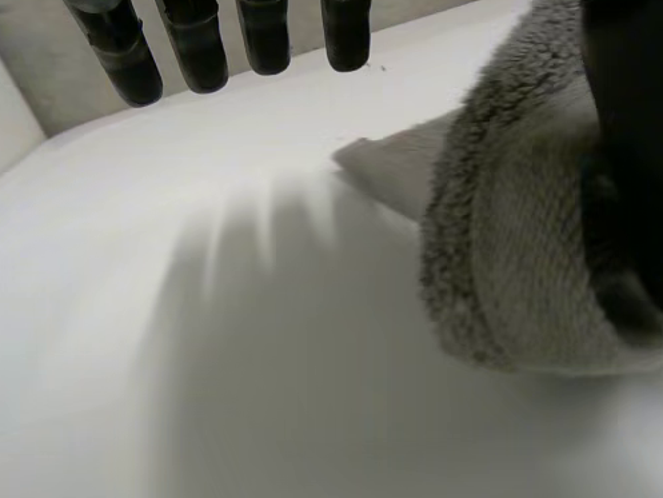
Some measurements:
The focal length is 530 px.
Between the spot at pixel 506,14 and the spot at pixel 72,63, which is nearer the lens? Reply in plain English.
Checking the spot at pixel 72,63 against the spot at pixel 506,14, the one with less depth is the spot at pixel 506,14.

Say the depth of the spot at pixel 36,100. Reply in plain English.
The camera's distance to the spot at pixel 36,100 comes out to 24.6 inches.

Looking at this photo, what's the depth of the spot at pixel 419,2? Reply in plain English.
The range from the camera to the spot at pixel 419,2 is 23.8 inches.

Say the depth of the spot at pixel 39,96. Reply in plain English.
The spot at pixel 39,96 appears at a camera distance of 24.6 inches.

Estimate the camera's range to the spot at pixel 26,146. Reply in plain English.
In camera coordinates, the spot at pixel 26,146 has a depth of 22.8 inches.

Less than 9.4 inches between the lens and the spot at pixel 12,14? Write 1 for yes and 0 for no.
0

